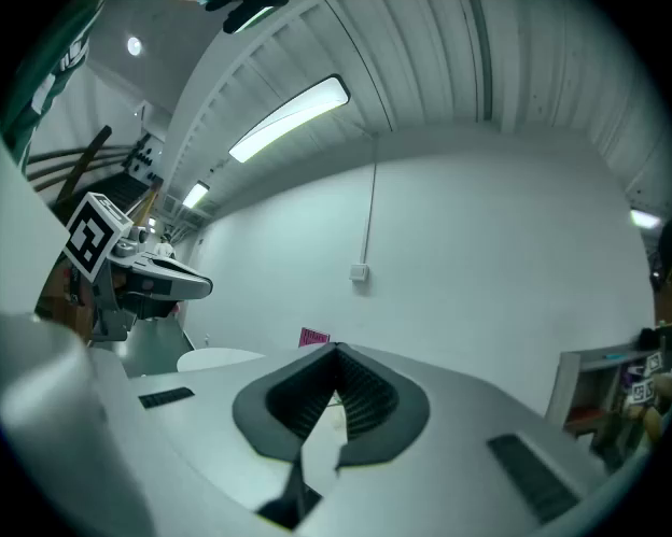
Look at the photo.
Would you say point (239, 329) or point (474, 177) is farther from the camera?
=> I'd go with point (239, 329).
Which would the camera see as farther away: point (304, 121) or point (329, 179)?
=> It's point (329, 179).
What's the as-the-crow-flies distance from point (304, 121) to point (474, 177)?
=> I get 109.9 centimetres.
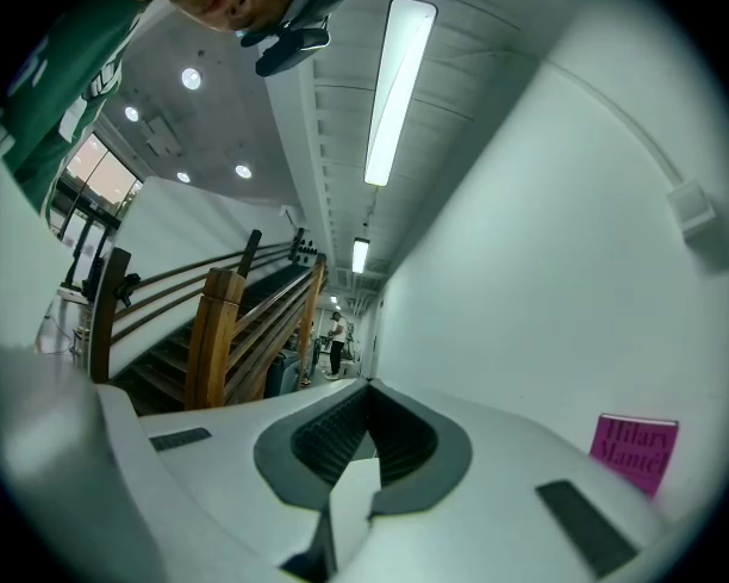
Would you say point (310, 154) or point (386, 368) is farther from the camera?
=> I'd go with point (386, 368).
Which would the camera see as farther away: point (351, 169) or point (238, 349)?
=> It's point (351, 169).
What's the as-the-crow-flies distance from point (310, 154) to point (386, 368)?
=> I get 246.0 centimetres.
